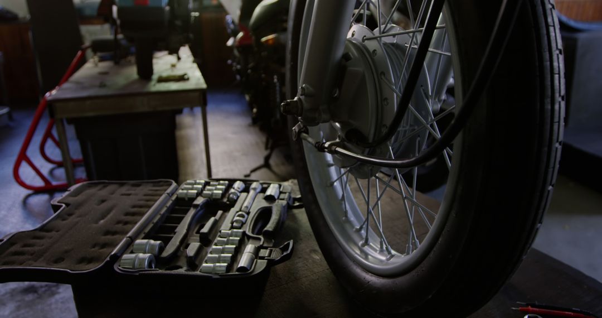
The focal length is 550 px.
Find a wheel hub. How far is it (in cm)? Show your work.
Location: (375, 99)
Endpoints: (370, 176), (378, 30)
Size in the image = √((378 - 370)² + (176 - 30)²) = 146 px
True size ≈ 23.0 cm
Distance from the camera = focal length · true size / size in the image = 550 · 23.0 / 146 = 86.6 cm
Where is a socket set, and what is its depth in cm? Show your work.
Location: (215, 229)
Endpoints: (121, 257), (291, 203)
Size in the image = √((291 - 121)² + (257 - 203)²) = 178 px
True size ≈ 33.6 cm
Distance from the camera = focal length · true size / size in the image = 550 · 33.6 / 178 = 103.8 cm
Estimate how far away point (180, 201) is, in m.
1.166
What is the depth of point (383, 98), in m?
0.855
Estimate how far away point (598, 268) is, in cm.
152.0
